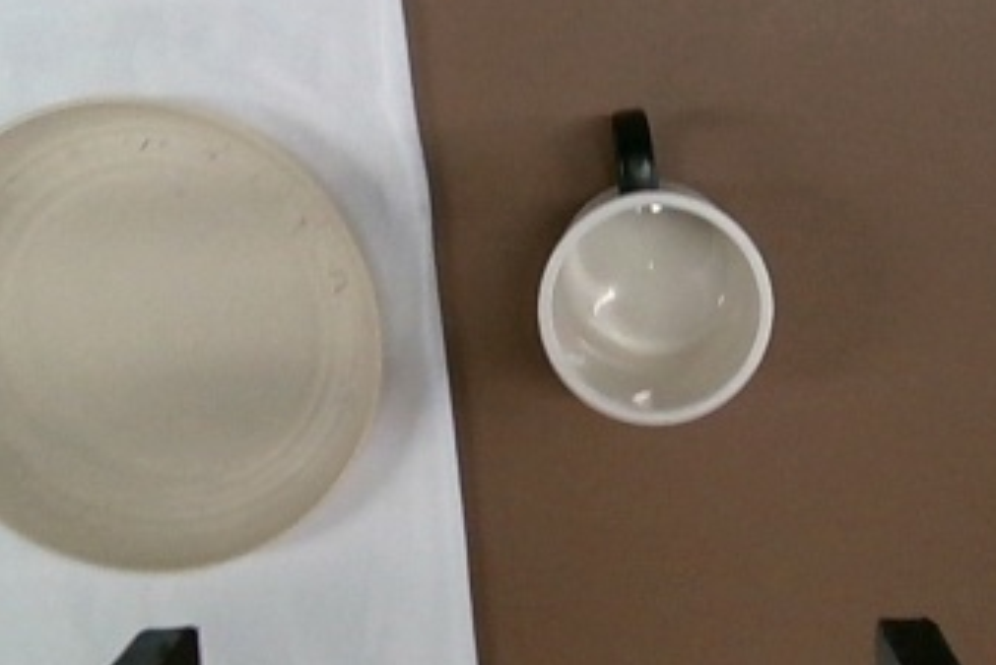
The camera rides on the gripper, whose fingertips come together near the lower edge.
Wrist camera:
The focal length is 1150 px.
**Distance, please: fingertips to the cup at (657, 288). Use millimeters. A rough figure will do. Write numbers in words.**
three hundred eighty-one millimetres

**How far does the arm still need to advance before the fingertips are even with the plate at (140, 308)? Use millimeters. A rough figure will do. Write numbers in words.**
three hundred eighty-five millimetres

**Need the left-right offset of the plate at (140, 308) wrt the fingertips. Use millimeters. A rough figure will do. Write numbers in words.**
left two hundred fourteen millimetres

